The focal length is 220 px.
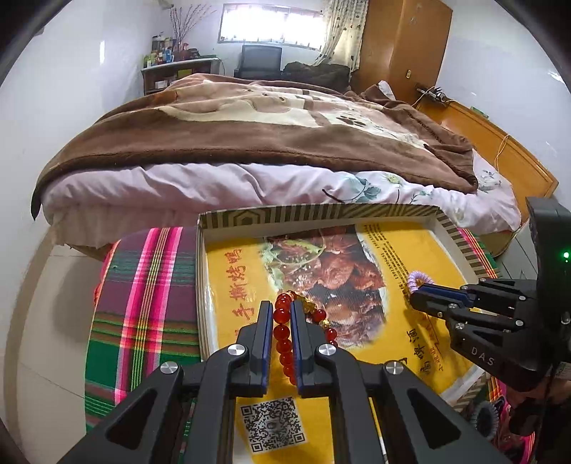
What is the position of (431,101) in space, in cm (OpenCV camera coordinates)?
(130.4, -130.4, 125.1)

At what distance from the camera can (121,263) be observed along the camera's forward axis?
17.8cm

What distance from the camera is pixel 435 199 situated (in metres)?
0.467

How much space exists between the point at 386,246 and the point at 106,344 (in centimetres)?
30.4

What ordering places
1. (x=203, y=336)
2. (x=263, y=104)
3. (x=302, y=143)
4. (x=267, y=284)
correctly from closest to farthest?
(x=203, y=336) < (x=267, y=284) < (x=302, y=143) < (x=263, y=104)

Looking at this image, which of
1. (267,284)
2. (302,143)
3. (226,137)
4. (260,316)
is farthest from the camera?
(302,143)

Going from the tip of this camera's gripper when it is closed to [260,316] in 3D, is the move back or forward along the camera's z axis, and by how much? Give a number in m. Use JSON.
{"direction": "back", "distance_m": 0.027}

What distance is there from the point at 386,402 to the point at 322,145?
1.900 feet

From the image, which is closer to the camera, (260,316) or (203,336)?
(260,316)

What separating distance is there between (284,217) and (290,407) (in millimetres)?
169

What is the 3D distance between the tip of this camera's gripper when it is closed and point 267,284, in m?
0.058

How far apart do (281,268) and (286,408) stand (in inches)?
4.75

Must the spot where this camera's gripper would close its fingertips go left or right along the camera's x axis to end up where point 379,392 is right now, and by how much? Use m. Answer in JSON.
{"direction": "right", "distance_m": 0.034}

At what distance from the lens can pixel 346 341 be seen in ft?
0.525

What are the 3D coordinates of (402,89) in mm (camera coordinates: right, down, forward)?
(1053, -1418, 1326)

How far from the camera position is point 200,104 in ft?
1.756

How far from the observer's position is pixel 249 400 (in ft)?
0.407

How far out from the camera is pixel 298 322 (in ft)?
0.324

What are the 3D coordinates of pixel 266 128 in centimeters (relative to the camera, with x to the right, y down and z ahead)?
(-4.7, -34.1, 54.8)

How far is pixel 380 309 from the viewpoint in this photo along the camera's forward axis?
0.182 m

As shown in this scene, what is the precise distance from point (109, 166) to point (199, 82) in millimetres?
1041

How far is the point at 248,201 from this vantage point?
1.279 ft

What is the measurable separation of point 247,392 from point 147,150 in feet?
1.531

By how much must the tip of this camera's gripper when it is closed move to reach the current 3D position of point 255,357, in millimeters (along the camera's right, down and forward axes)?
(-10, 7, -53)

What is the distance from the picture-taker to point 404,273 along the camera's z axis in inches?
8.45

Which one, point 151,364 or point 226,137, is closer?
point 151,364

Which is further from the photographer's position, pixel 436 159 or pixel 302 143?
pixel 436 159
